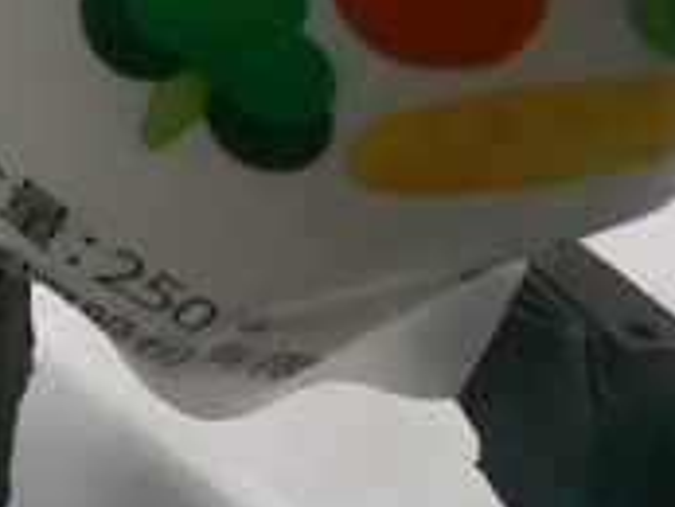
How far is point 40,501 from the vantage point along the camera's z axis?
0.13 meters

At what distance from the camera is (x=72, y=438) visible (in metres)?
0.14

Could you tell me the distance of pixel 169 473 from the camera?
0.450 feet

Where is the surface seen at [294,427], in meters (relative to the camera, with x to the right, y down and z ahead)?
(-0.008, 0.030, 0.152)

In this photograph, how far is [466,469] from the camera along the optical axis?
0.16 m

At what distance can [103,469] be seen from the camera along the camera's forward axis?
0.13 meters

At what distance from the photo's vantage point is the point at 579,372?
78 millimetres

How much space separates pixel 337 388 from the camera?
160 millimetres

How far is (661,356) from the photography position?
0.248 ft

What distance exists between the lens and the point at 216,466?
141mm
